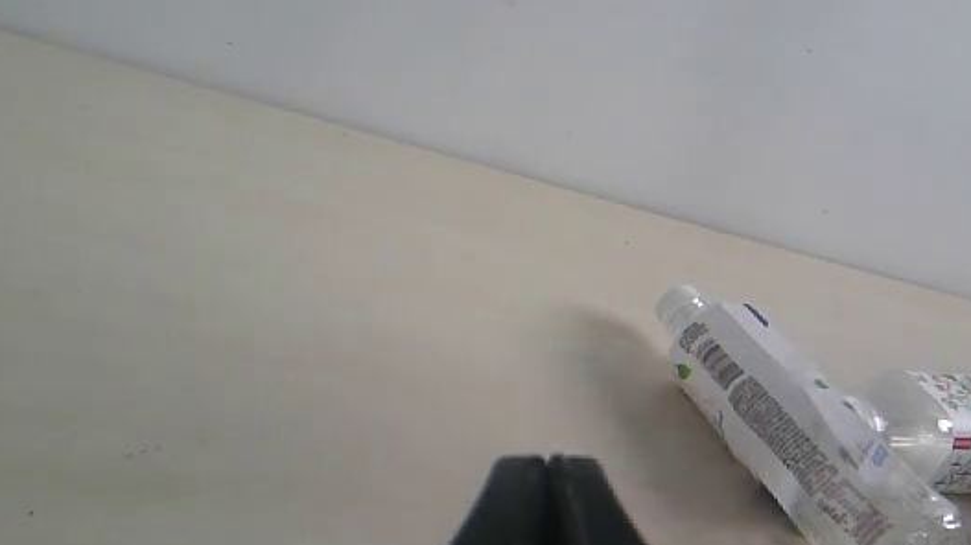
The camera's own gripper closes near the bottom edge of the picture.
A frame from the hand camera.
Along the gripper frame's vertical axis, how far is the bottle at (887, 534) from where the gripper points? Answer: Down by 6.9 inches.
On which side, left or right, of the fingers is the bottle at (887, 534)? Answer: Right.
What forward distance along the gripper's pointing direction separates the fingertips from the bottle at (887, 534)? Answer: 9.4 inches.
